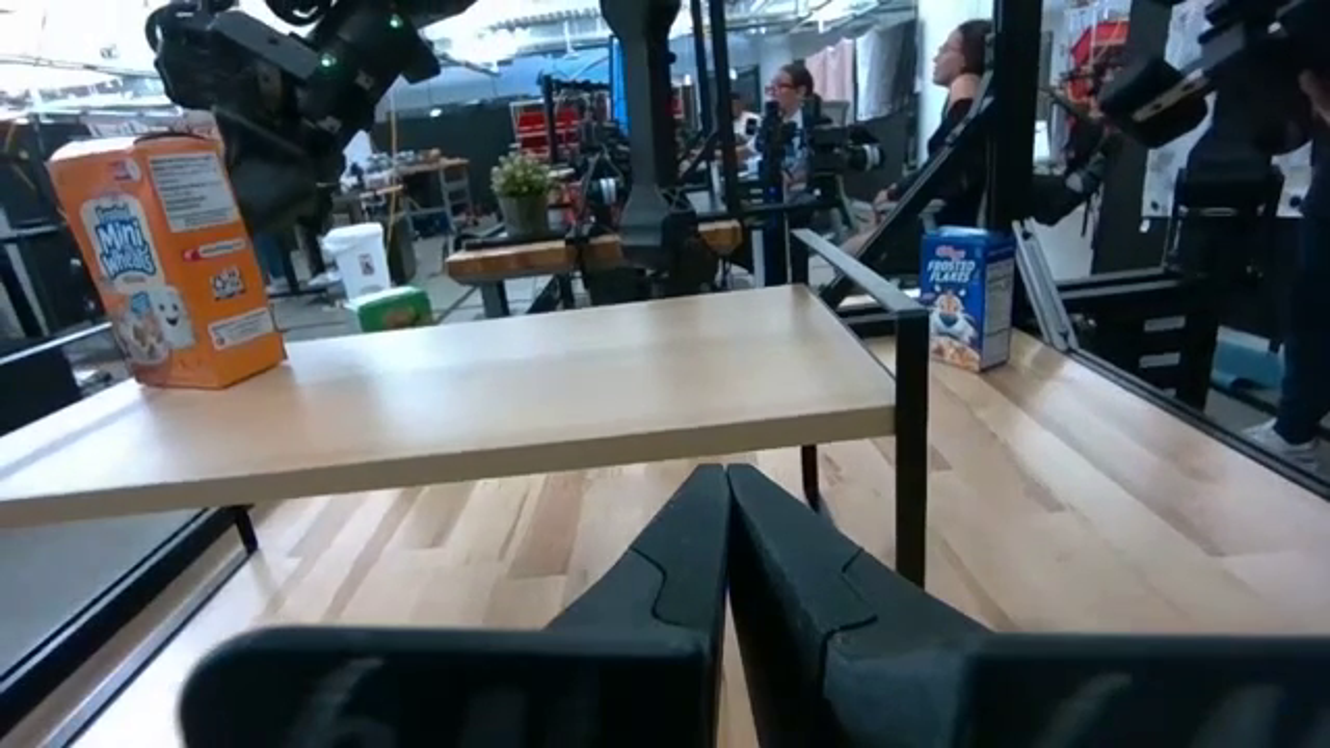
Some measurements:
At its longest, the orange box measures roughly 12.2 centimetres.
